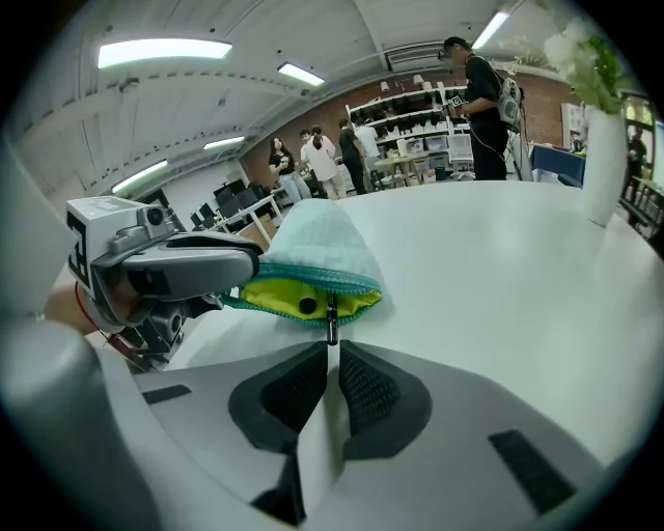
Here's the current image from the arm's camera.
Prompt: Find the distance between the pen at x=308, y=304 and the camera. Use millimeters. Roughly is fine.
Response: approximately 132 mm

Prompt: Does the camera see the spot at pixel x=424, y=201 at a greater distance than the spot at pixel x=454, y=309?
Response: yes

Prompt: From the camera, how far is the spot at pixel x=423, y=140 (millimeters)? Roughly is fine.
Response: approximately 2447 mm

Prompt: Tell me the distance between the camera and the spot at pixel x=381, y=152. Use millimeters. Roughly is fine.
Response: approximately 2945 mm

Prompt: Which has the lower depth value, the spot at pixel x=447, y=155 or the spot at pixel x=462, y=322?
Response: the spot at pixel x=462, y=322

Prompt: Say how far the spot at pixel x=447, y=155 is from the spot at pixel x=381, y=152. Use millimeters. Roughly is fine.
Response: approximately 1419 mm

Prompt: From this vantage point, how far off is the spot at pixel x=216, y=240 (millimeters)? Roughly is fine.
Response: approximately 129 mm

